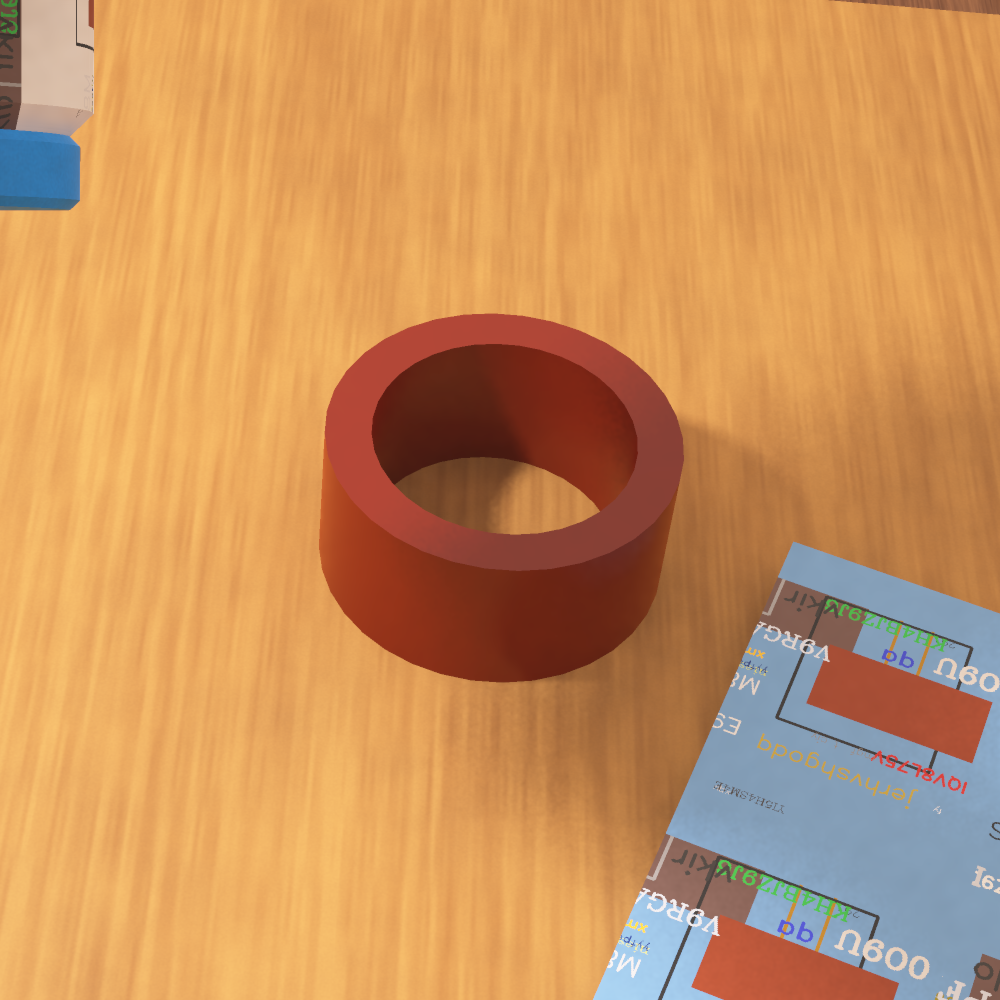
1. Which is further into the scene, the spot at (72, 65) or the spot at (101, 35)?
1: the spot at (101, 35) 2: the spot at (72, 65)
1
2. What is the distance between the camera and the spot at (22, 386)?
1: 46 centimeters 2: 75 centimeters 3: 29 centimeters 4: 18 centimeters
2
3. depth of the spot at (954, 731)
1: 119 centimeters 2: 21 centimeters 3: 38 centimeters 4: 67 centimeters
4
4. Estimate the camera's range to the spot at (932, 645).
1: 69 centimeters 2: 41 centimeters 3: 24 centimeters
1
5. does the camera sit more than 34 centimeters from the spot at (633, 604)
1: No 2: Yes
2
